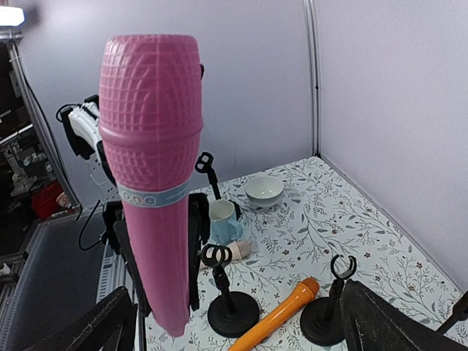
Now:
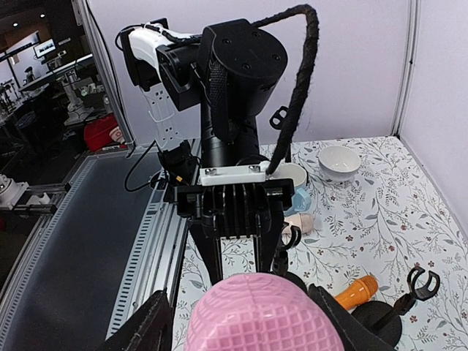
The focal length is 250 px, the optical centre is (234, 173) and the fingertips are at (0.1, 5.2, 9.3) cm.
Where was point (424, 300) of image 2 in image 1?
[346, 278]
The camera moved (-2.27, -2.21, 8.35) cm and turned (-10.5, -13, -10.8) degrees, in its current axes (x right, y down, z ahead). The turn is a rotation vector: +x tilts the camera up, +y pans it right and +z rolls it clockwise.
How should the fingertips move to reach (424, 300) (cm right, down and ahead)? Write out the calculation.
Match in image 1: (346, 278)
Lens distortion: too large to triangulate
Depth ≈ 20.8 cm
Right of the camera ≈ 22.3 cm
Down from the camera ≈ 14.9 cm
From the fingertips = (right, down, depth) − fingertips = (22.3, 14.9, 20.8) − (0.1, 5.2, 9.3) = (22.2, 9.7, 11.5) cm
Would closing now pinch that exact spot? no
